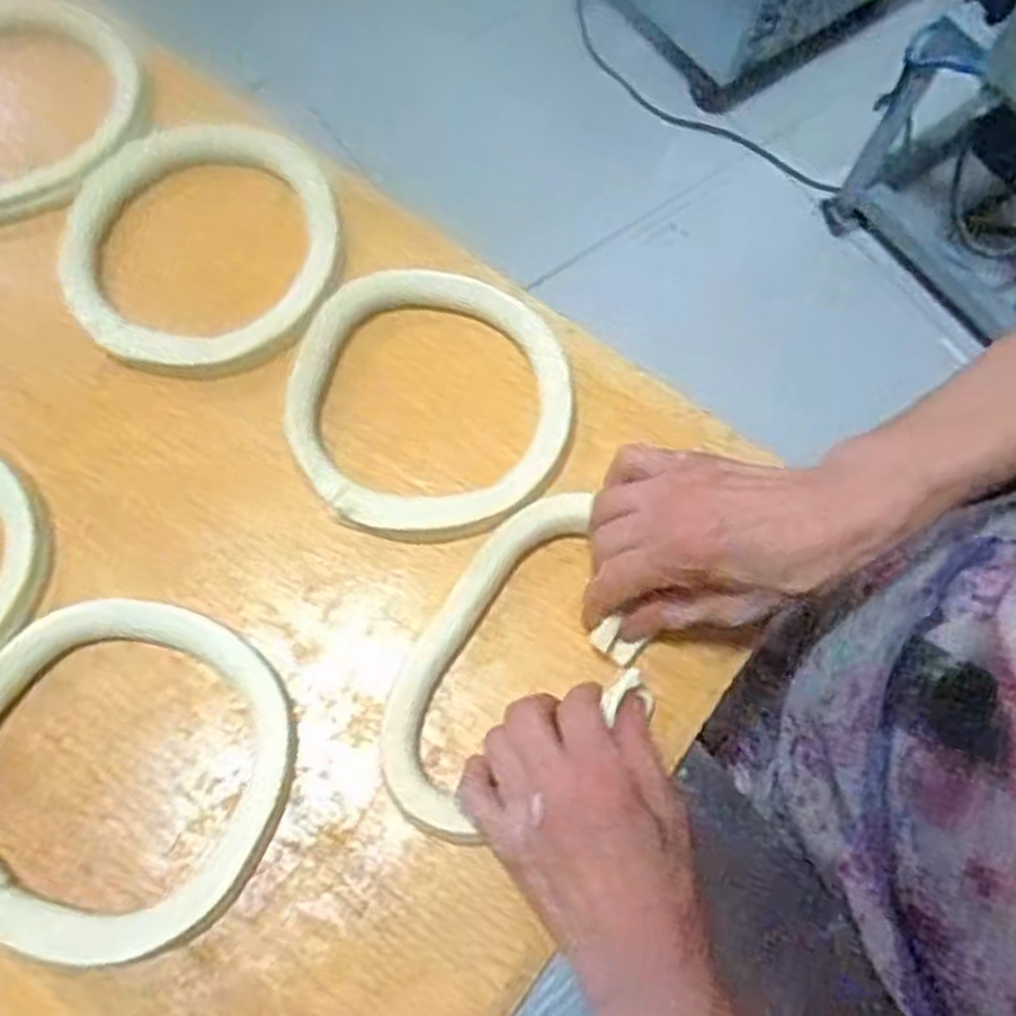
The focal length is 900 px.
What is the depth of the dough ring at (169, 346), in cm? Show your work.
Opposite edges: (58, 247), (339, 247)
Physical size ≈ 16.2 cm
Size in pixels = 339 - 58 = 281 px
Depth = focal length × physical size / size in pixels = 900 × 16.2 / 281 = 51.9 cm
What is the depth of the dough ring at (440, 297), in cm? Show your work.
Opposite edges: (283, 401), (574, 401)
Physical size ≈ 15.7 cm
Size in pixels = 574 - 283 = 291 px
Depth = focal length × physical size / size in pixels = 900 × 15.7 / 291 = 48.6 cm
